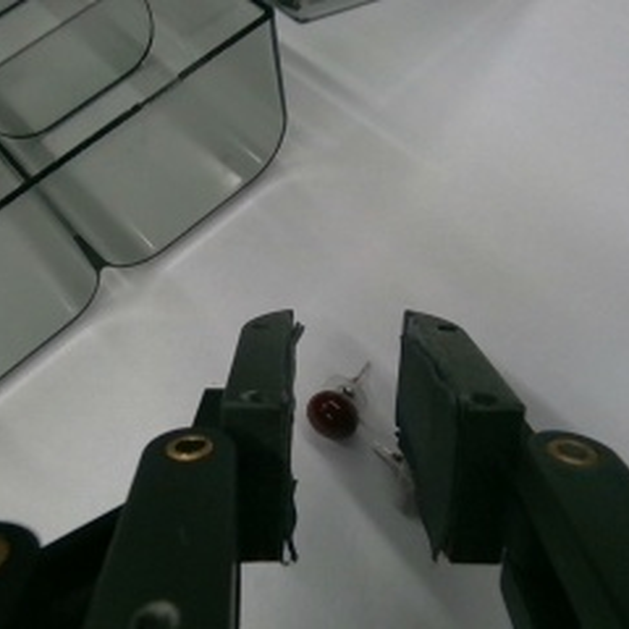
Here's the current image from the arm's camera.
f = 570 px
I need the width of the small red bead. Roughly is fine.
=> about 0.01m
